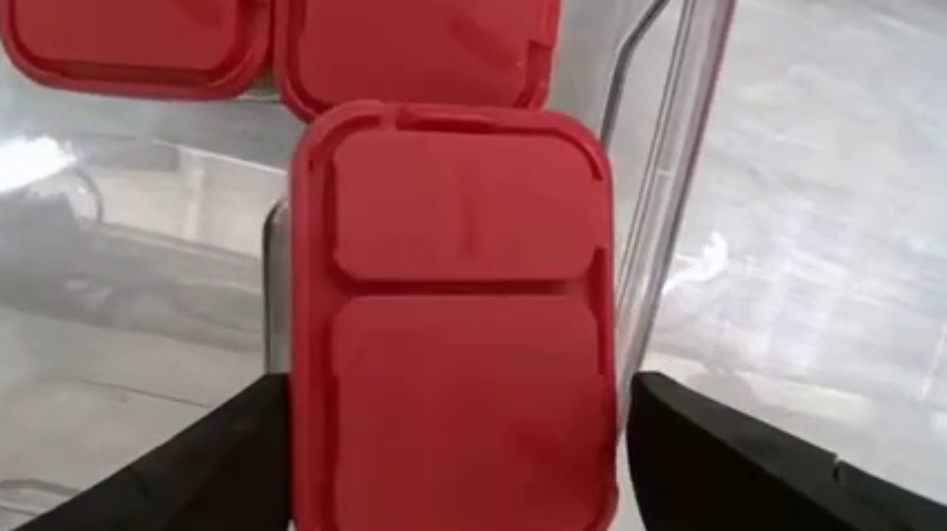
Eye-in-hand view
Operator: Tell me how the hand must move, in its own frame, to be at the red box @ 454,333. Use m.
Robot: Left: 0.002m / up: 0.013m / back: 0.004m.
